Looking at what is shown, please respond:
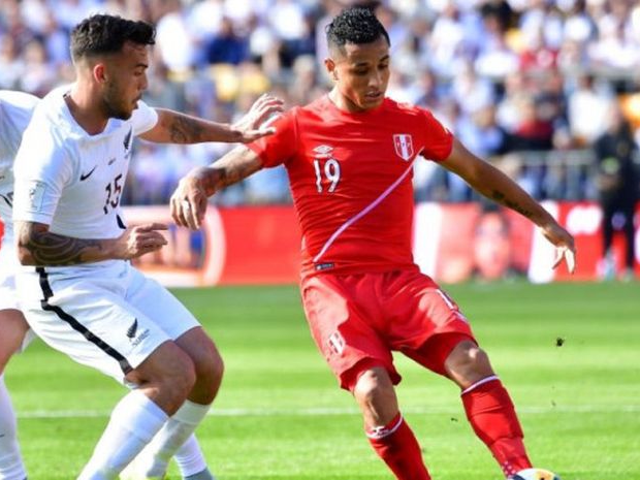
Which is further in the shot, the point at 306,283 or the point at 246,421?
the point at 246,421

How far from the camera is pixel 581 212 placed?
1981 inches

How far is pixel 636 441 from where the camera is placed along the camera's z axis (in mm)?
21431

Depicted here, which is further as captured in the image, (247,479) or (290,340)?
(290,340)

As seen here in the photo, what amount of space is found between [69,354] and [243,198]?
35.5 meters

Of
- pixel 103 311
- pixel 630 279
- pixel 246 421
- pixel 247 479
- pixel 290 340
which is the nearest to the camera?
pixel 103 311

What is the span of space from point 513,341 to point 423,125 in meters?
17.6

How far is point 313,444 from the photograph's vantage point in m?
22.1

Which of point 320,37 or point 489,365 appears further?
point 320,37

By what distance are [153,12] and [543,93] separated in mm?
9889

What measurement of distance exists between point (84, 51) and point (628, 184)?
34.7 m

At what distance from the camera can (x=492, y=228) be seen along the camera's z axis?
49730mm

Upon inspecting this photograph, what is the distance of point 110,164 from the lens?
16058 millimetres

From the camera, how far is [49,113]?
51.8 ft

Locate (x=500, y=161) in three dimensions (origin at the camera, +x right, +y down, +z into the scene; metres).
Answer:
(2.97, -1.29, 51.86)

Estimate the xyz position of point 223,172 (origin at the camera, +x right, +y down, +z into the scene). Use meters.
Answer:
(-0.51, -0.36, 16.69)

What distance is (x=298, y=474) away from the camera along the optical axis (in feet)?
64.2

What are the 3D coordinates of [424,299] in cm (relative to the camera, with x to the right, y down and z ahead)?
(55, 31, 1650)

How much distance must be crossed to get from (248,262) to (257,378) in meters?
20.5

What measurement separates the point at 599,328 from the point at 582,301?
6.45m

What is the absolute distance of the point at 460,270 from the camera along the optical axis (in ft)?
164

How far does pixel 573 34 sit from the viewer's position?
56.1 meters

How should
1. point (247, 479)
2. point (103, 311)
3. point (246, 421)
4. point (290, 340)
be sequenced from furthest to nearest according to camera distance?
point (290, 340) → point (246, 421) → point (247, 479) → point (103, 311)
